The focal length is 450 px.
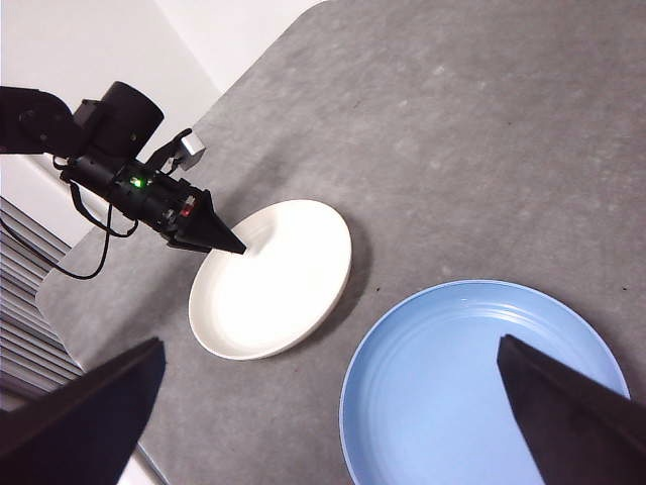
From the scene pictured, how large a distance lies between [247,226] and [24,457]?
49.0 centimetres

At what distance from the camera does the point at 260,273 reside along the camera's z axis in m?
0.52

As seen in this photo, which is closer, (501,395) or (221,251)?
(501,395)

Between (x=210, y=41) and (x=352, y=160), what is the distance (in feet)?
2.91

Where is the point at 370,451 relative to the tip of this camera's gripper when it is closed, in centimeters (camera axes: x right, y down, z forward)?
(2.9, 12.8, 22.0)

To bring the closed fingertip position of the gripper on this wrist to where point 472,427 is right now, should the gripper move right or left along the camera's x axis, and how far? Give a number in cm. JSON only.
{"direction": "right", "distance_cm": 10.2}

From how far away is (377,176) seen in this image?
0.54 metres

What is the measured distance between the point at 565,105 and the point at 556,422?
0.47 meters

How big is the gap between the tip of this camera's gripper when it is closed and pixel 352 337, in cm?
30.5

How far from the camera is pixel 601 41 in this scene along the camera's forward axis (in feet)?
1.69

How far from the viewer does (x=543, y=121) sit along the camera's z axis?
1.577 ft

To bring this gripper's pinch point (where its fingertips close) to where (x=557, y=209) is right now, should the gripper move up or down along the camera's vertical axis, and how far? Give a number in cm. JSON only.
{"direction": "up", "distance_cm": 5.8}

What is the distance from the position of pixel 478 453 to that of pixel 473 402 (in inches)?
1.38

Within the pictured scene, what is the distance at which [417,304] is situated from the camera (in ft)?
1.26

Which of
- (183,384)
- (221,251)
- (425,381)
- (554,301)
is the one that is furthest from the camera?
(221,251)

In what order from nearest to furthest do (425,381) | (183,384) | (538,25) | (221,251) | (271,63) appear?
(425,381)
(183,384)
(221,251)
(538,25)
(271,63)

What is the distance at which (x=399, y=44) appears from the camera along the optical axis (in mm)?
699

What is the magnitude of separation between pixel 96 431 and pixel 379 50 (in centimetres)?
72.0

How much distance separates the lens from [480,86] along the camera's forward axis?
1.833ft

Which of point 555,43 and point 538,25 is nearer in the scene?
point 555,43

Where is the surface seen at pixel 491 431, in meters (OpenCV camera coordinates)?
(0.113, 0.136, 0.325)

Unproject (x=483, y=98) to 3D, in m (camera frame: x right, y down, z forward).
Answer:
(0.182, -0.169, 0.543)

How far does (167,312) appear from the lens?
55.9 centimetres

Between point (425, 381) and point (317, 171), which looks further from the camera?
point (317, 171)

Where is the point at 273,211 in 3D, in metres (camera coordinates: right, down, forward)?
(-0.071, -0.036, 0.552)

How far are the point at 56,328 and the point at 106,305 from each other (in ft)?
0.29

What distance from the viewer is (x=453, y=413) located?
34.1cm
